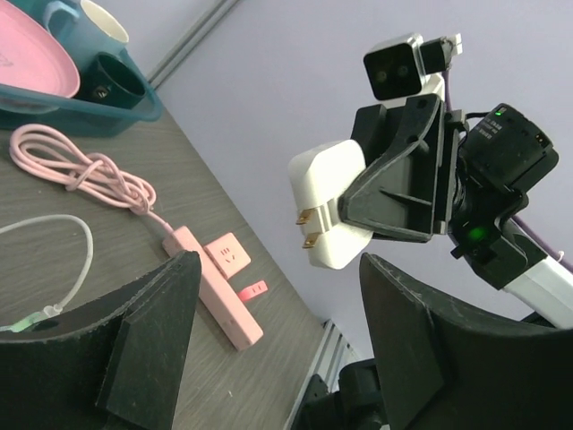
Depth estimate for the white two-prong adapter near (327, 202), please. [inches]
7.0 in
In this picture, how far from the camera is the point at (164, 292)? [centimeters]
10.1 cm
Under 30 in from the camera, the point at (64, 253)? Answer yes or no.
Yes
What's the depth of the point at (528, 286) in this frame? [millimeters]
354 mm
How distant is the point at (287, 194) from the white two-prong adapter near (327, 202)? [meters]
0.636 m
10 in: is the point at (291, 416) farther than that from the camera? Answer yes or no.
Yes
